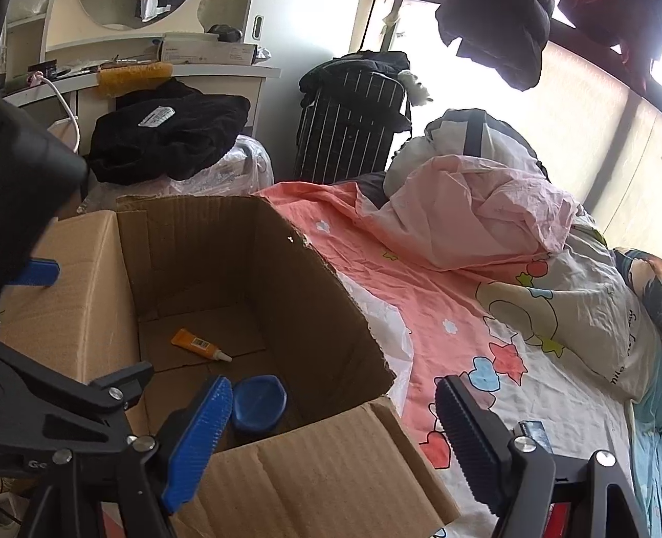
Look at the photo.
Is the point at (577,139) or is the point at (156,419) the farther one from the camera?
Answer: the point at (577,139)
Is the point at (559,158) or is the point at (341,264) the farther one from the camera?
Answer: the point at (559,158)
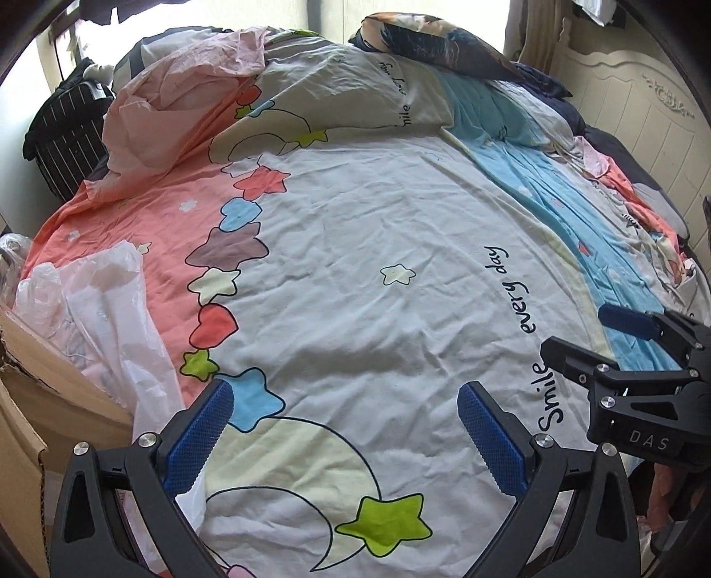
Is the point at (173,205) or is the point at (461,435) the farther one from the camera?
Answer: the point at (173,205)
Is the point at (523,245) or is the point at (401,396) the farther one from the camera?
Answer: the point at (523,245)
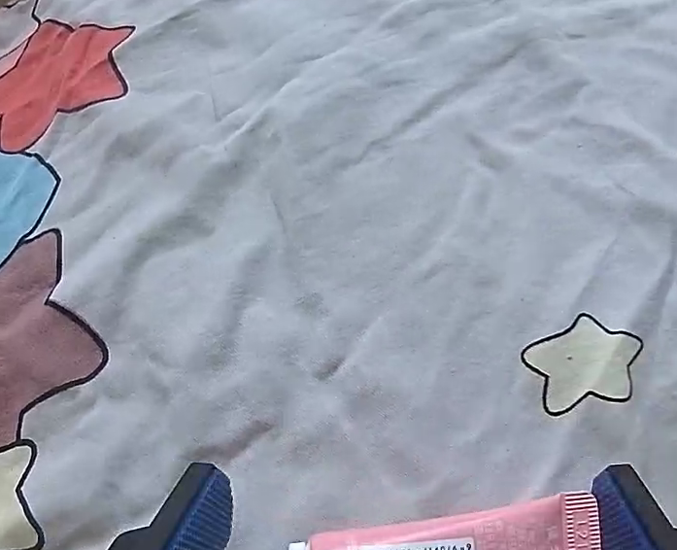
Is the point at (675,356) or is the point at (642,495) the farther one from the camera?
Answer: the point at (675,356)
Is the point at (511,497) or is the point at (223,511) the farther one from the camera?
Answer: the point at (511,497)
